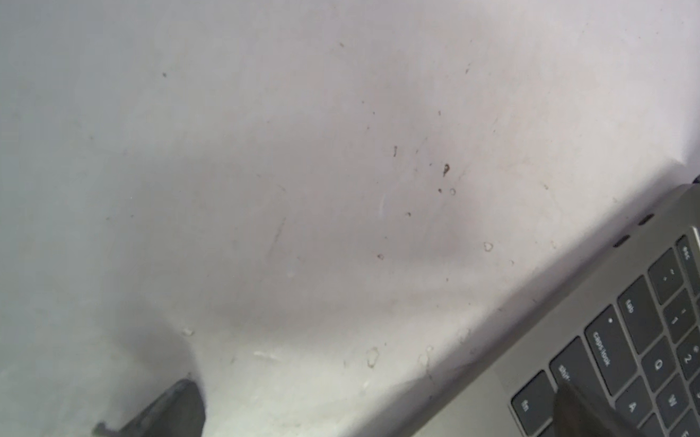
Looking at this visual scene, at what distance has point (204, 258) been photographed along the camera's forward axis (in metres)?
0.102

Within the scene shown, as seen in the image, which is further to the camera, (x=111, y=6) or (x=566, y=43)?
(x=566, y=43)

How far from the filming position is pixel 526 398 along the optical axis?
121mm

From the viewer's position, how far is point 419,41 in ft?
0.355

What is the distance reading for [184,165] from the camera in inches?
3.85

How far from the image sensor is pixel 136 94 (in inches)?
3.68

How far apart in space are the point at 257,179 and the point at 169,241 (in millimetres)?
27

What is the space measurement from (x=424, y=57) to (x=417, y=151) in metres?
0.028

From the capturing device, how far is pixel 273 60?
0.100 metres

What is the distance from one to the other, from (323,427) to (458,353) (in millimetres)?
50

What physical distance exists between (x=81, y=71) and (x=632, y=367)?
0.658 feet

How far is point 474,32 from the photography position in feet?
0.367

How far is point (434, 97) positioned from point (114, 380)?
0.116 m

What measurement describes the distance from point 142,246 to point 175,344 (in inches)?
1.03

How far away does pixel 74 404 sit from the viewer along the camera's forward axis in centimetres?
9.9

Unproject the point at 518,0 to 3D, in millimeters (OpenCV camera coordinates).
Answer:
(58, -70, 114)

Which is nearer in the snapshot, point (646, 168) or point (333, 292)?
point (333, 292)

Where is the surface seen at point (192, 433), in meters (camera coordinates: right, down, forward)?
(-0.038, 0.049, 0.094)

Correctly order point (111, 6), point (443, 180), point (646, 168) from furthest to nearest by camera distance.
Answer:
point (646, 168), point (443, 180), point (111, 6)

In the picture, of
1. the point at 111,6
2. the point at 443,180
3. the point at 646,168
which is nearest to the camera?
the point at 111,6

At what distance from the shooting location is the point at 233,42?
0.318 ft

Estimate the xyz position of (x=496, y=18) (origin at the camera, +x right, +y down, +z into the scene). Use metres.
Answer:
(0.050, -0.063, 0.113)
